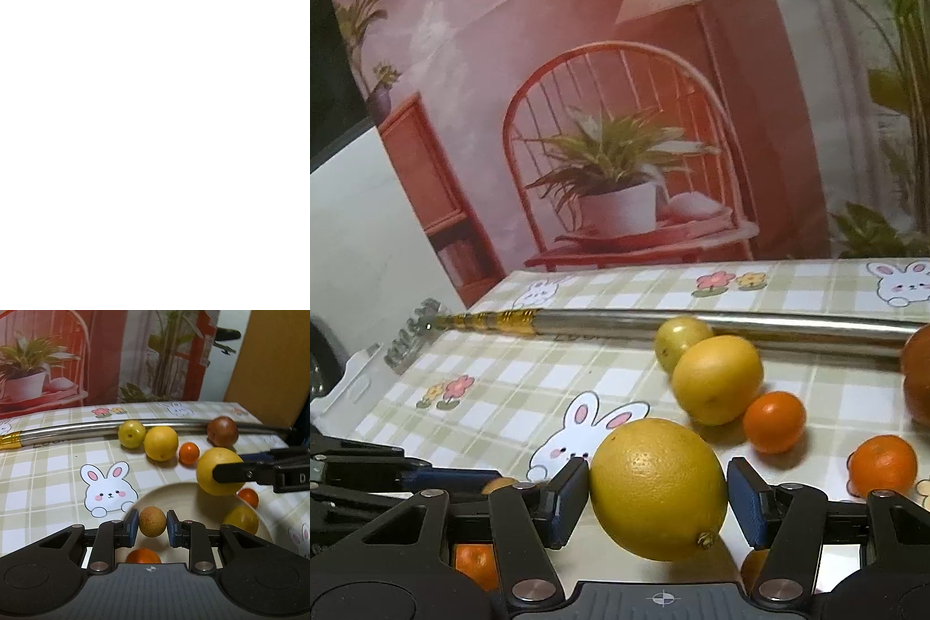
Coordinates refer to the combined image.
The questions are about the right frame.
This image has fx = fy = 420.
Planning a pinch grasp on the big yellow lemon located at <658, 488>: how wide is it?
approximately 2.0 in
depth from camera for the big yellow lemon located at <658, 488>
approximately 5.0 in
